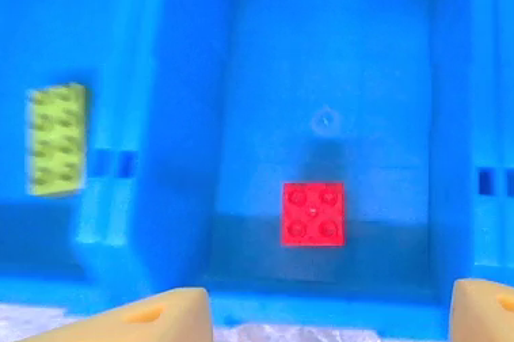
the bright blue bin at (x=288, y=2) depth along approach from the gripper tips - 27.1 centimetres
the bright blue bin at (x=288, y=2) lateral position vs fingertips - 2.4 centimetres left
